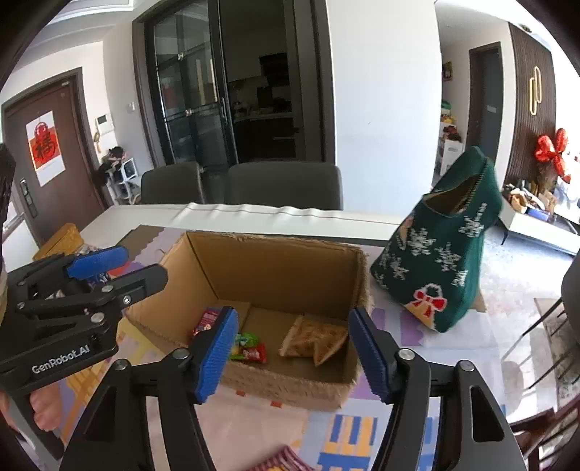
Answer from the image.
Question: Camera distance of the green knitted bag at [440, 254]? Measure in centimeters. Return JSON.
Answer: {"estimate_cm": 23.8}

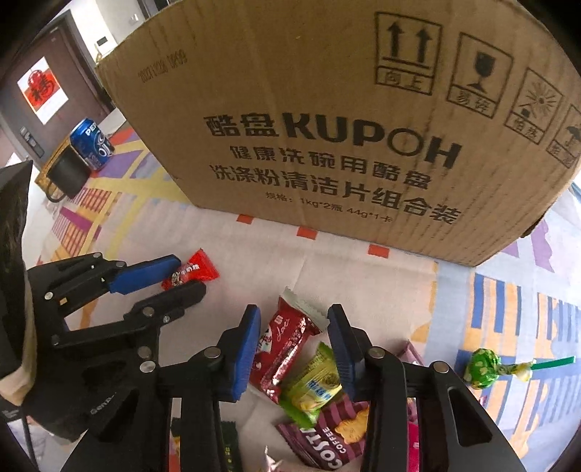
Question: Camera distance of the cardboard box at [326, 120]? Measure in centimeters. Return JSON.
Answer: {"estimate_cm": 6.7}

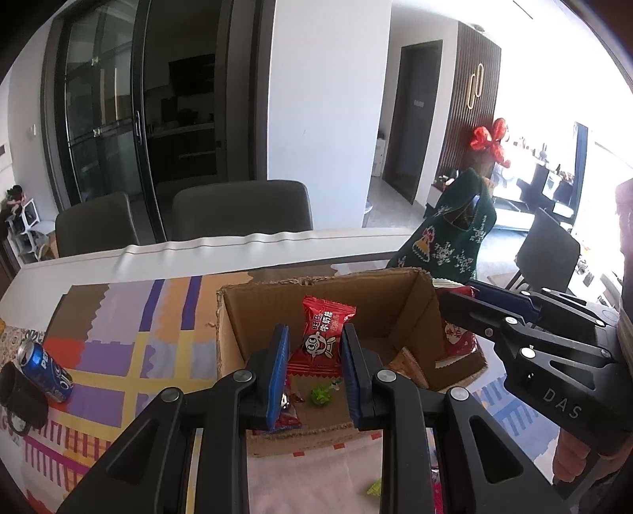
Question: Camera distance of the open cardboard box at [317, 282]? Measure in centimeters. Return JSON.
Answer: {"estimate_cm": 24.6}

